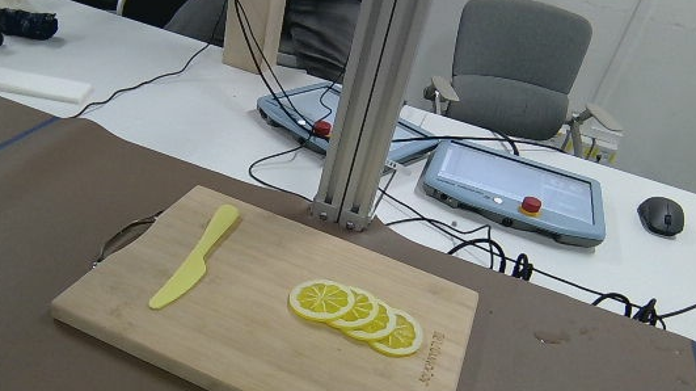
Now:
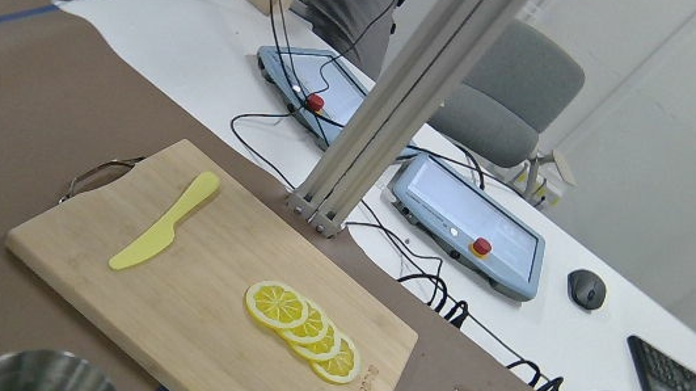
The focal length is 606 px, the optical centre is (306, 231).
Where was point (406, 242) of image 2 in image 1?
[453, 224]
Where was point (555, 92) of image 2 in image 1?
[566, 50]
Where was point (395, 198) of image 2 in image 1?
[429, 189]
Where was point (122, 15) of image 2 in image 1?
[126, 114]
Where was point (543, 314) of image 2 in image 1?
[622, 253]
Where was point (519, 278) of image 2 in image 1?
[582, 224]
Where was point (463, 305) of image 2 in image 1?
[523, 259]
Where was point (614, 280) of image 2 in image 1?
[689, 199]
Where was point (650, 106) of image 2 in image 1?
[671, 30]
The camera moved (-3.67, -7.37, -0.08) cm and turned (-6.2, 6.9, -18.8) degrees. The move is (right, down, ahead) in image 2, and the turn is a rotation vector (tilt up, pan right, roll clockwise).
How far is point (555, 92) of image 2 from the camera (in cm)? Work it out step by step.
In image 1: (566, 50)
Lens distortion: small
With the camera's turn undone = (566, 50) rotated by (6.2, -6.9, 18.8) degrees = (544, 70)
Disparity in y = 70 - 92 = -22 px
Pixels from centre = 70 - 231 = -161 px
Depth = (focal length * move down - pixels from centre * move ahead) / disparity = (606 * (-7.37) - (-161) * (-0.08)) / (-22) = (-4466.22 - 12.88) / (-22) = -4479.1 / (-22) = 203.6 cm
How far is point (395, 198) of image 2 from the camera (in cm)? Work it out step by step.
In image 1: (429, 189)
Lens distortion: small
With the camera's turn undone = (429, 189) rotated by (6.2, -6.9, 18.8) degrees = (374, 155)
Disparity in y = 155 - 198 = -43 px
Pixels from centre = 155 - 231 = -76 px
Depth = (focal length * move down - pixels from centre * move ahead) / disparity = (606 * (-7.37) - (-76) * (-0.08)) / (-43) = (-4466.22 - 6.08) / (-43) = -4472.3 / (-43) = 104.0 cm
